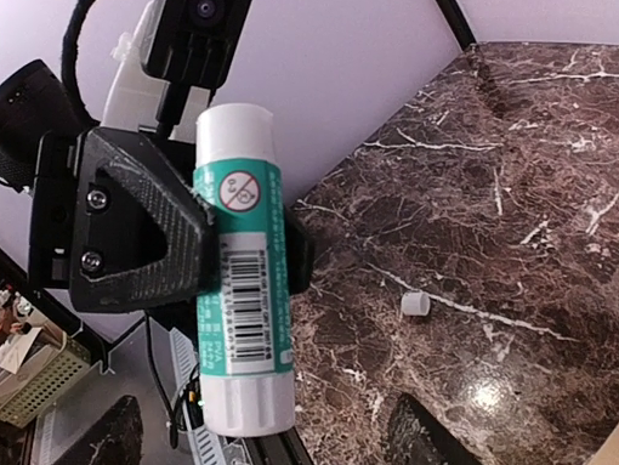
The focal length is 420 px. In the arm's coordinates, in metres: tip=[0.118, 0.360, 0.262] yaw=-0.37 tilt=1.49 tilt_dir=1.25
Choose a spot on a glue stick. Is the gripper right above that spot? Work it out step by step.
Glue stick: at (244, 329)
Spot straight below the gripper: (265, 417)
Gap right in the picture ≈ 0.009 m (measured in the arm's xy plane; from this camera angle, the point appears left of the landing spot)
Gap up in the picture ≈ 0.009 m
Picture right, in the arm's axes = (cos(yaw), sin(yaw)) = (cos(-0.37), sin(-0.37)) = (0.932, -0.362)
Picture up, in the arm's axes = (-sin(yaw), cos(yaw)) = (0.362, 0.932)
Move = gap right × picture right + gap up × picture up = 0.009 × (0.932, -0.362) + 0.009 × (0.362, 0.932) = (0.012, 0.005) m
Target = tip + move = (0.118, 0.360) + (0.012, 0.005) = (0.130, 0.365) m
Distance to move = √(0.012² + 0.005²) = 0.013 m
Lined up (within 0.02 m)? 0.013 < 0.02, so yes
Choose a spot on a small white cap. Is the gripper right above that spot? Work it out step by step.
Small white cap: at (233, 131)
Spot straight below the gripper: (265, 417)
Gap right in the picture ≈ 0.024 m (measured in the arm's xy plane; from this camera angle, the point appears left of the landing spot)
Gap up in the picture ≈ 0.045 m
Picture right, in the arm's axes = (cos(yaw), sin(yaw)) = (cos(-0.37), sin(-0.37)) = (0.932, -0.362)
Picture up, in the arm's axes = (-sin(yaw), cos(yaw)) = (0.362, 0.932)
Move = gap right × picture right + gap up × picture up = 0.024 × (0.932, -0.362) + 0.045 × (0.362, 0.932) = (0.039, 0.033) m
Target = tip + move = (0.118, 0.360) + (0.039, 0.033) = (0.157, 0.393) m
Distance to move = √(0.039² + 0.033²) = 0.051 m
Lined up (within 0.02 m)? 0.051 ≥ 0.02, so no
